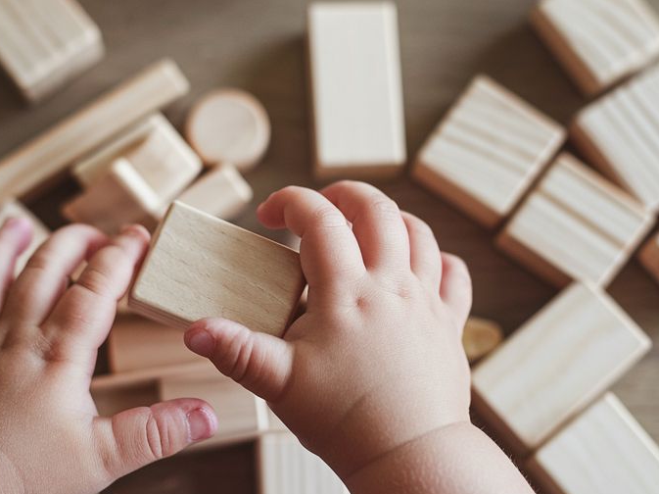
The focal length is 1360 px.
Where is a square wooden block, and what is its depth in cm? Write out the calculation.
Pixel: (487, 151)
Opposite edges: (439, 195), (536, 109)
Size in pixels = √((536 - 439)² + (195 - 109)²) = 130 px
Real size ≈ 5.0 cm
Depth = focal length × real size / size in pixels = 1360 × 5.0 / 130 = 52.3 cm
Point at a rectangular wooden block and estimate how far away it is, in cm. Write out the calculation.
Pixel: (216, 274)
Opposite edges: (144, 263), (301, 288)
Size in pixels = √((301 - 144)² + (288 - 263)²) = 159 px
Real size ≈ 4.9 cm
Depth = focal length × real size / size in pixels = 1360 × 4.9 / 159 = 41.9 cm
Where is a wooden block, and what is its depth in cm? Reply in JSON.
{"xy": [74, 138], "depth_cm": 53.1}
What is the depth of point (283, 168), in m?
0.542
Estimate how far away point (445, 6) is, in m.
0.562
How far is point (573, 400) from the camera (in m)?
0.505
